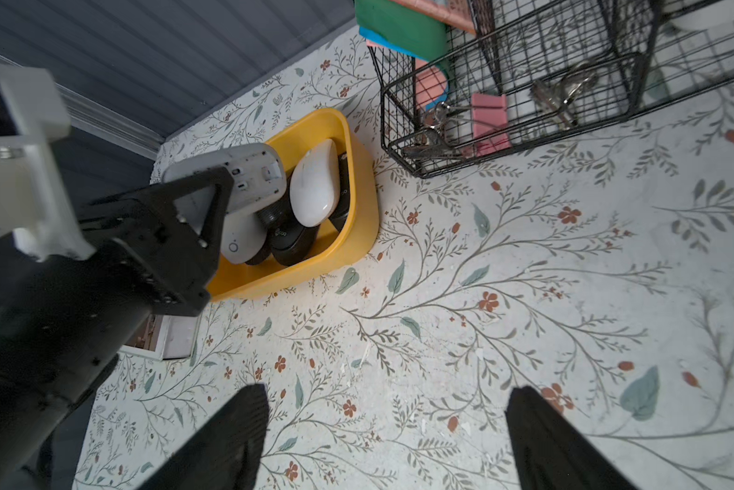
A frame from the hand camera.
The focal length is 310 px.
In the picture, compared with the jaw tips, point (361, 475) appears lower.
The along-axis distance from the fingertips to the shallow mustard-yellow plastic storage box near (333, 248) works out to 17.8 cm.
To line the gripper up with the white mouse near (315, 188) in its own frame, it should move 7.9 cm left and 2.7 cm down.
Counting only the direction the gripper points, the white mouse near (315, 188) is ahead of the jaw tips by 24.1 cm.
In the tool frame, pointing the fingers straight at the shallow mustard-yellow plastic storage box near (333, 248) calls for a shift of 5.2 cm left and 5.6 cm down.
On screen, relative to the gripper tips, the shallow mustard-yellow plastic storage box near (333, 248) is higher.
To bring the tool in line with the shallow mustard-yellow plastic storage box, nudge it left.
